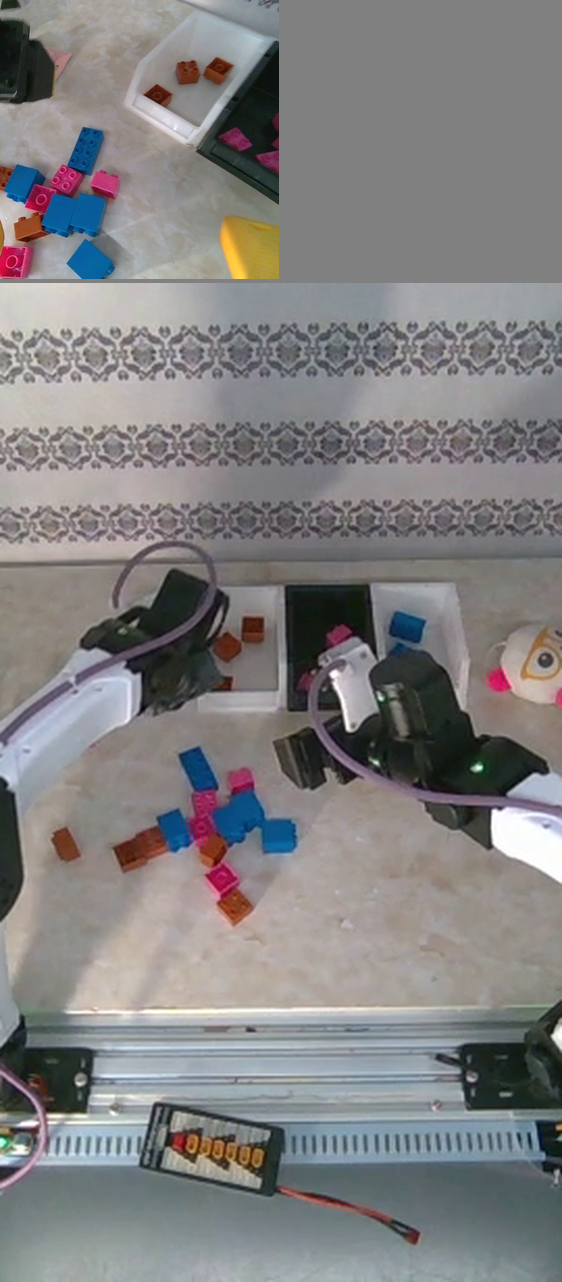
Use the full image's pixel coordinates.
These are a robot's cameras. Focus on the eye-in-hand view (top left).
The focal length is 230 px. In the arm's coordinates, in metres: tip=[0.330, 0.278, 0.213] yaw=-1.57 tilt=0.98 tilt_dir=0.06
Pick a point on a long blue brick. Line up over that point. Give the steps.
Long blue brick: pixel (86, 150)
Spot straight below the gripper: (126, 258)
Error right in the image ≈ -0.049 m
Error up in the image ≈ 0.131 m
Image right, in the arm's axes = (cos(yaw), sin(yaw)) = (cos(-1.57), sin(-1.57)) = (0.001, -1.000)
Image up, in the arm's axes = (-sin(yaw), cos(yaw)) = (1.000, 0.001)
Move = error right × image right + error up × image up = -0.049 × (0.001, -1.000) + 0.131 × (1.000, 0.001) = (0.131, 0.049) m
Goal = tip + move = (0.330, 0.278) + (0.131, 0.049) = (0.461, 0.327) m
Distance to move = √(0.131² + 0.049²) = 0.140 m
Lined up before moving (within 0.02 m)? 0.140 ≥ 0.02, so no
